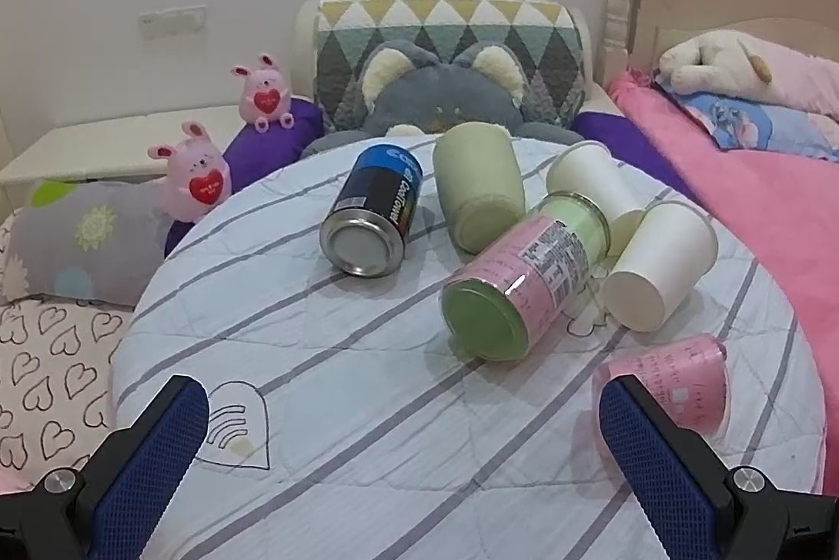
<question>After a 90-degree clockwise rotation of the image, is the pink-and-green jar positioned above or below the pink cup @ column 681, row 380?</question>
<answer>Above.</answer>
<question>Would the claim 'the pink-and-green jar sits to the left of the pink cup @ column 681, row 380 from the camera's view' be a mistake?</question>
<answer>No.</answer>
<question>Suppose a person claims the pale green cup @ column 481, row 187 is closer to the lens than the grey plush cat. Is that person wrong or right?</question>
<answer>Right.</answer>
